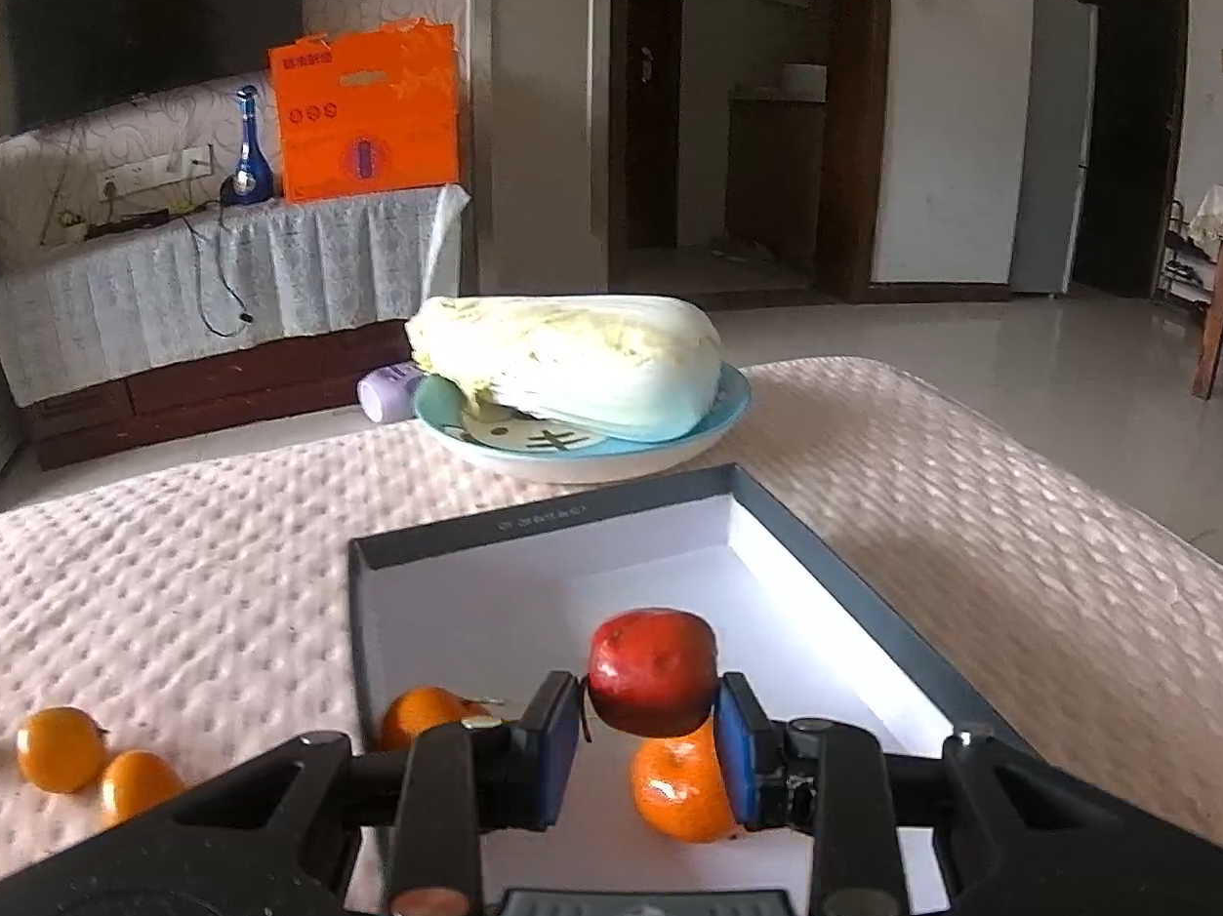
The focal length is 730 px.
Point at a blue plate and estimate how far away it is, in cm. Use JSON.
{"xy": [727, 416], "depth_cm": 41.8}
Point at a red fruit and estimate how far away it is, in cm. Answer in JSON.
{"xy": [653, 668], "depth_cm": 14.2}
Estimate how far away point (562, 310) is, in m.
0.408
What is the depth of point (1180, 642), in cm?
27.8
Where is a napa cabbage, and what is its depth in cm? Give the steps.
Position in the image: (566, 352)
Opposite edges: (563, 423), (566, 296)
Size in the image = √((566 − 563)² + (423 − 296)²) = 127 px
True size ≈ 7.6 cm
Depth = focal length × true size / size in the image = 730 × 7.6 / 127 = 43.7 cm
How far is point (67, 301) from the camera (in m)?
1.210
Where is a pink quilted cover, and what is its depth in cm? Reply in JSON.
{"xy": [161, 591], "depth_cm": 30.3}
